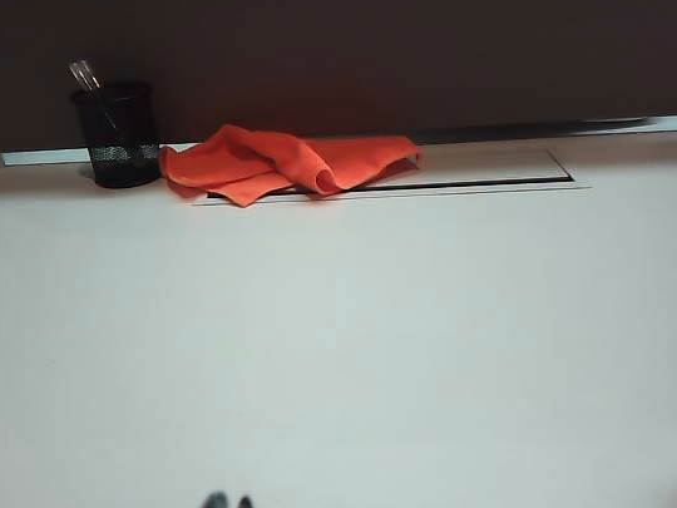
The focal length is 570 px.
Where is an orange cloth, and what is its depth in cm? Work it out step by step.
Position in the image: (282, 161)
Opposite edges: (159, 160), (389, 175)
Span in the image = √((389 − 159)² + (175 − 160)²) = 230 px
Actual span ≈ 26.4 cm
Distance from the camera = focal length × actual span / span in the image = 570 × 26.4 / 230 = 65.4 cm
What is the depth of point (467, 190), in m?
0.57
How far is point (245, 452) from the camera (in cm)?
30.3
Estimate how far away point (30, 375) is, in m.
0.37
